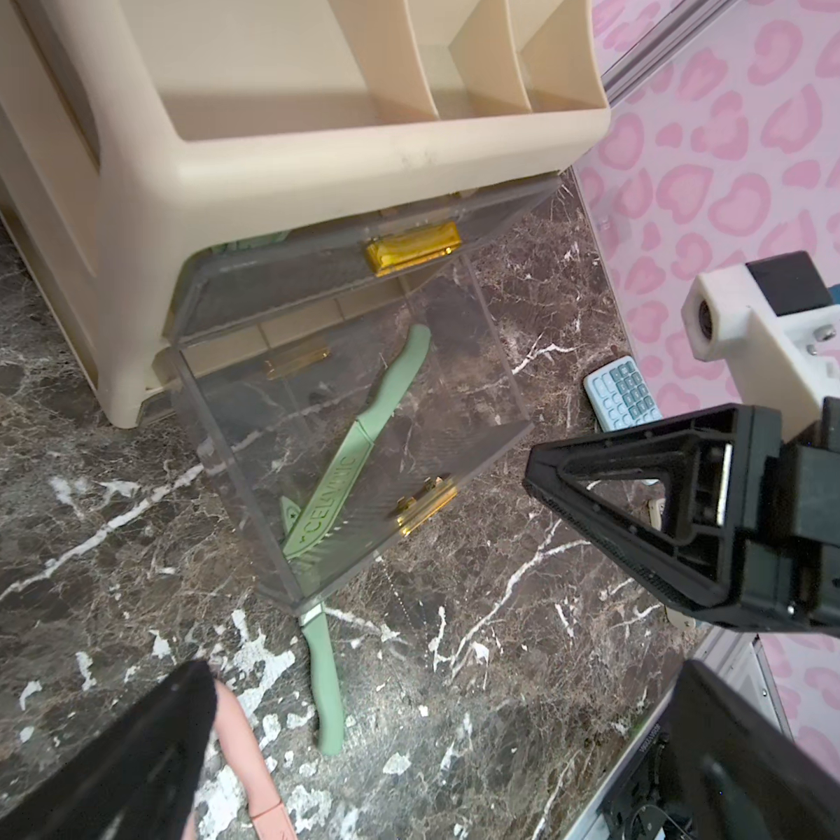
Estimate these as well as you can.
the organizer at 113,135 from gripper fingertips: 12 cm
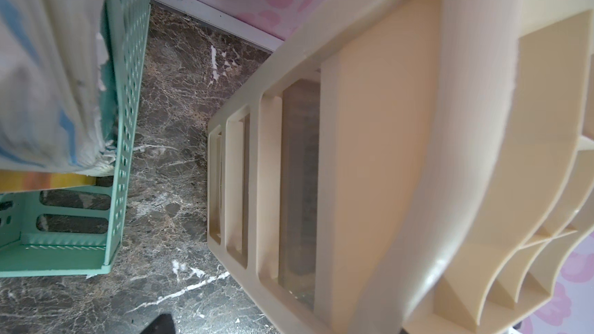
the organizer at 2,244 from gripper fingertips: 24 cm
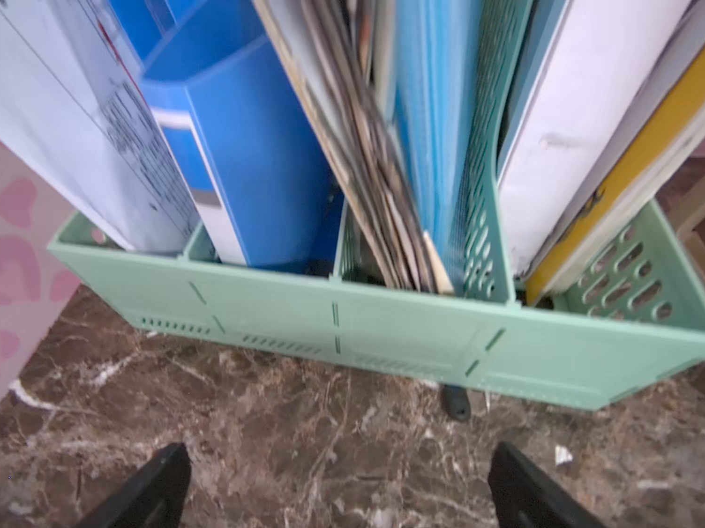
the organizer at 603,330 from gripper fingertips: 12 cm
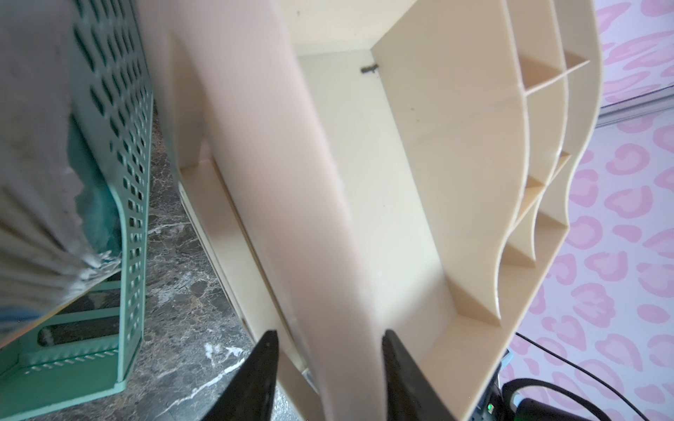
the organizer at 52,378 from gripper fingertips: 23 cm
